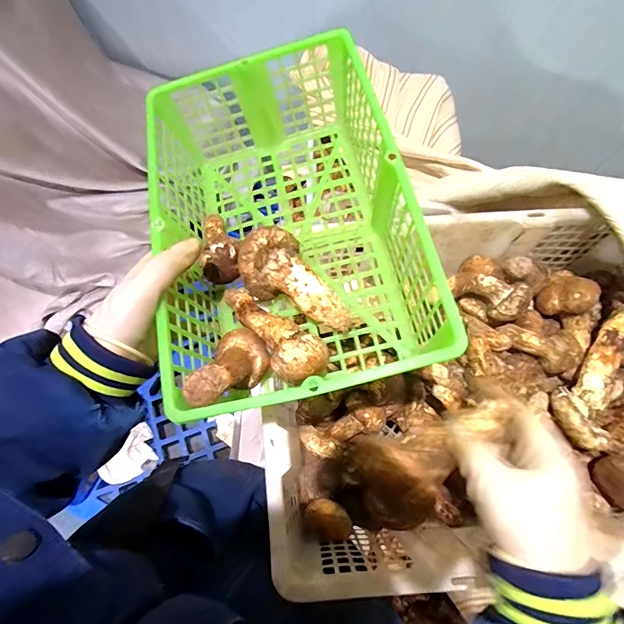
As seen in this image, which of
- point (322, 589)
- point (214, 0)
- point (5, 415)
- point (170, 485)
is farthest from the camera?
point (214, 0)

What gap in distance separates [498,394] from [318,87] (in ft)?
1.180

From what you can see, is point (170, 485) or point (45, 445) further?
point (170, 485)

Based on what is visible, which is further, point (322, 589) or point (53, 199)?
point (53, 199)

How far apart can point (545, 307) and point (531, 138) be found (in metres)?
0.950

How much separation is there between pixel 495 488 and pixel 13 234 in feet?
3.907

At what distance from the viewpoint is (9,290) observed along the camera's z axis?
105.5cm

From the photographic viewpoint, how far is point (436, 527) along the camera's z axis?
0.388 meters

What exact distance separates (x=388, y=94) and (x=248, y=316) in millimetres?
822

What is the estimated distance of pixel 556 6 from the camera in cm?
90.9

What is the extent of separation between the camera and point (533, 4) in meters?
0.911

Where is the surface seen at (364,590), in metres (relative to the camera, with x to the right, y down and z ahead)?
(0.043, 0.228, 0.308)

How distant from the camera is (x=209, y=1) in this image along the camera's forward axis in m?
1.151

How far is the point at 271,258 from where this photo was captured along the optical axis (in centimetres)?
34.7

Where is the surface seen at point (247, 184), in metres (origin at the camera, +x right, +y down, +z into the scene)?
(-0.077, -0.151, 0.445)

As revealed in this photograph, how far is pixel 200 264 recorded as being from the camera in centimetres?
36.0

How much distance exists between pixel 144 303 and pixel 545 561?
0.321 metres

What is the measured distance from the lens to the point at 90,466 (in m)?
0.290

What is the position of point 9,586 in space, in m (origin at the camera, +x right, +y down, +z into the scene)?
(-0.127, 0.115, 0.157)

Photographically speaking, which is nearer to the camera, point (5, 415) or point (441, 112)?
point (5, 415)

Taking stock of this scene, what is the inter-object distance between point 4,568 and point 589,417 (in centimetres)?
50.6

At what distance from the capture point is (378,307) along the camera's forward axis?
1.208 feet

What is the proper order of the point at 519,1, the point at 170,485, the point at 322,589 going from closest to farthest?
1. the point at 322,589
2. the point at 170,485
3. the point at 519,1
